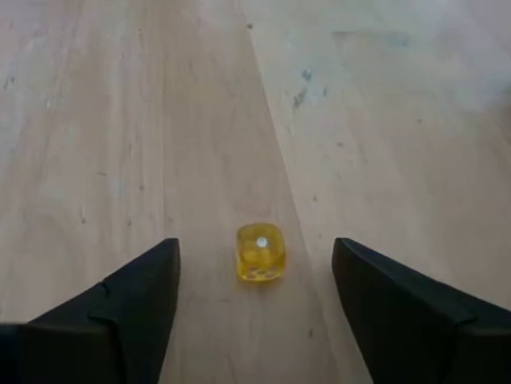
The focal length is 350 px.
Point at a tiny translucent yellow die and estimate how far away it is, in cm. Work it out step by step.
Location: (261, 255)
Opposite edges: (260, 223), (260, 281)
Size in the image = 281 - 223 = 58 px
True size ≈ 1.8 cm
Distance = focal length × true size / size in the image = 350 × 1.8 / 58 = 10.9 cm
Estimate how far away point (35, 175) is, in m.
0.129
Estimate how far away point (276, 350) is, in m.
0.099
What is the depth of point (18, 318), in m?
0.100
